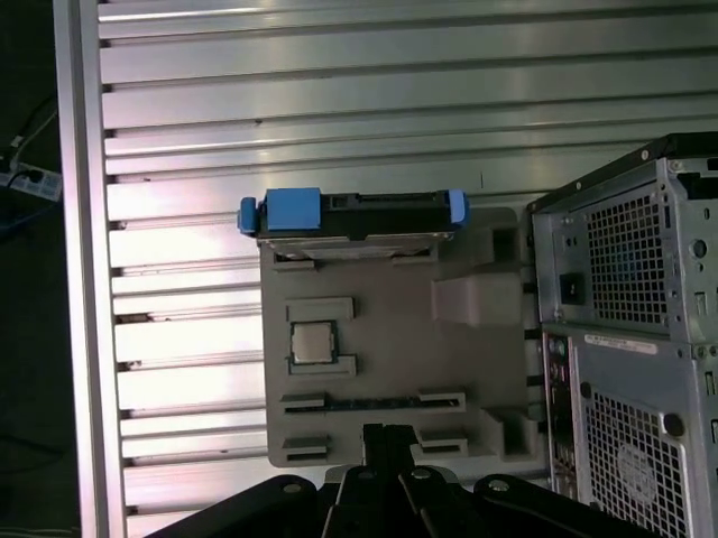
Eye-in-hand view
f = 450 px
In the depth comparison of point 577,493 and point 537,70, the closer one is point 577,493.
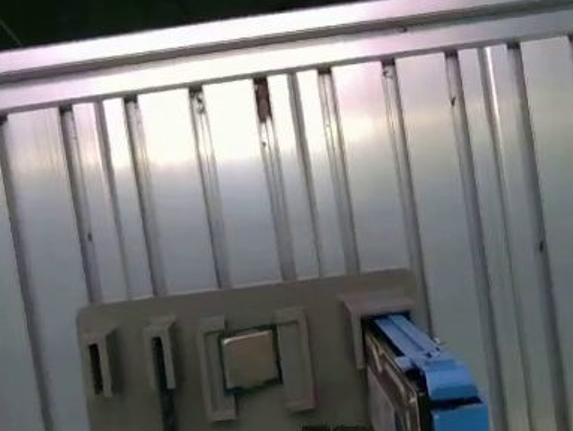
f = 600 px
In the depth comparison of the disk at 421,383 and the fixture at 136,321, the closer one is the disk.
